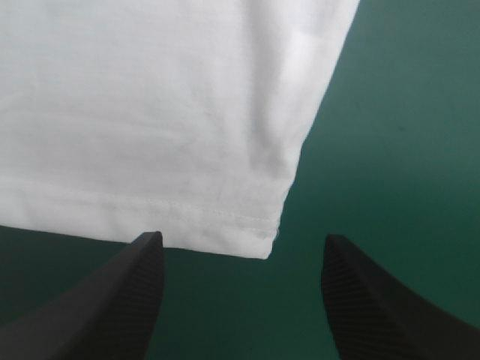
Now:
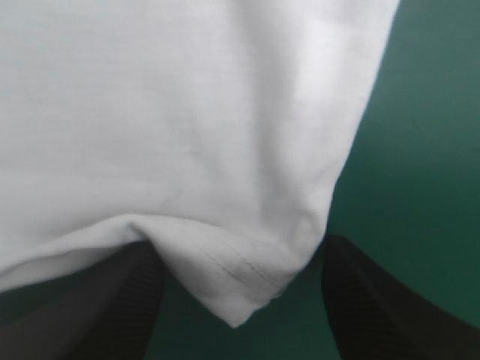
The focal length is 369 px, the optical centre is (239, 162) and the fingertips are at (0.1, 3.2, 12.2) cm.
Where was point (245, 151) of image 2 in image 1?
[243, 116]
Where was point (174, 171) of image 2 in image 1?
[191, 126]
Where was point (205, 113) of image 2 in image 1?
[218, 86]
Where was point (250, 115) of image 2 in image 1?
[249, 90]
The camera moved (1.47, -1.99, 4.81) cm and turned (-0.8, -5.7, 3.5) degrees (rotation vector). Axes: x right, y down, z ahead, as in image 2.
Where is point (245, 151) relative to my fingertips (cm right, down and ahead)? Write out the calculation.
Same point in image 1: (243, 116)
Lens distortion: small
Without the rotation = (243, 116) rotated by (0.8, 5.7, -3.5) degrees = (277, 109)
Parallax in y = 109 - 151 = -42 px
Pixels from centre = 109 - 162 = -53 px
Depth = (focal length × move down - pixels from centre × move ahead) / parallax = (369 × (-1.99) - (-53) × 4.81) / (-42) = (-734.31 - (-254.93)) / (-42) = -479.38 / (-42) = 11.4 cm
Right of the camera = (x - centre x) × depth / focal length = (245 - 239) × 11.4 / 369 = 0.2 cm
Down from the camera = (y - centre y) × depth / focal length = (151 - 162) × 11.4 / 369 = -0.3 cm
From the fingertips = (right, down, depth) - fingertips = (0.2, -0.3, 11.4) - (0.1, 3.2, 12.2) = (0.1, -3.5, -0.8) cm
Would the fingertips close on that exact spot? no
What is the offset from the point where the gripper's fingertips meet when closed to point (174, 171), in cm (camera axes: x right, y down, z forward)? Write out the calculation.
Same point in image 1: (191, 126)
Lens distortion: small
Without the rotation = (191, 126) rotated by (0.8, 5.7, -3.5) degrees = (226, 123)
Parallax in x = 226 - 174 = 52 px
Pixels from centre = 226 - 239 = -13 px
Depth = (focal length × move right - pixels from centre × move ahead) / parallax = (369 × 1.47 - (-13) × 4.81) / 52 = (542.43 - (-62.53)) / 52 = 604.96 / 52 = 11.6 cm
Right of the camera = (x - centre x) × depth / focal length = (174 - 239) × 11.6 / 369 = -2.0 cm
Down from the camera = (y - centre y) × depth / focal length = (171 - 162) × 11.6 / 369 = 0.3 cm
From the fingertips = (right, down, depth) - fingertips = (-2.0, 0.3, 11.6) - (0.1, 3.2, 12.2) = (-2.1, -2.9, -0.6) cm
Would the fingertips close on that exact spot? no
